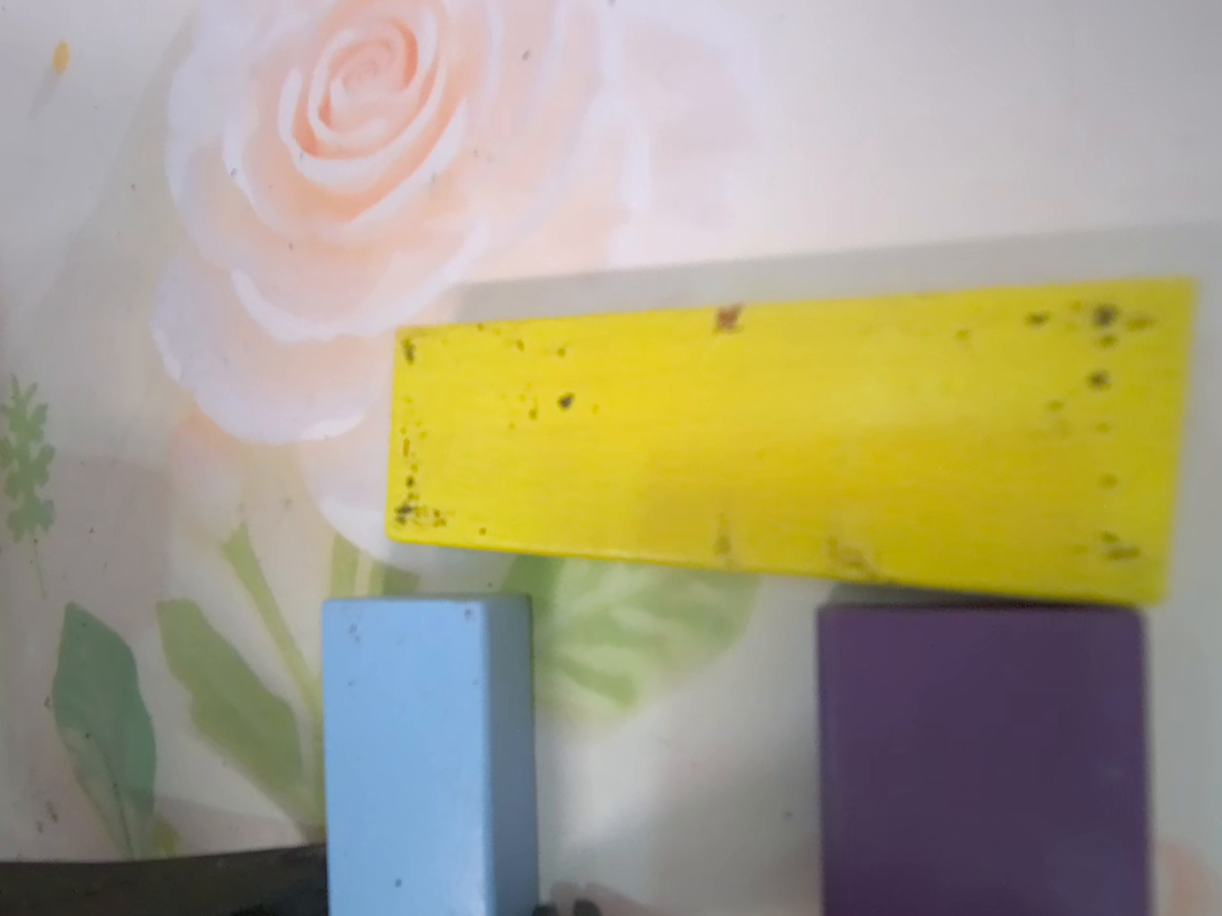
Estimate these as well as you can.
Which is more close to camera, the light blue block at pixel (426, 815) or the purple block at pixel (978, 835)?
the purple block
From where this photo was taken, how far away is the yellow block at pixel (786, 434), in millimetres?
approximately 72 mm
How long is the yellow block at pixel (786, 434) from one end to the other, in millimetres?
approximately 88 mm
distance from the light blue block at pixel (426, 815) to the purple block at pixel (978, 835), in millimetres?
approximately 67 mm
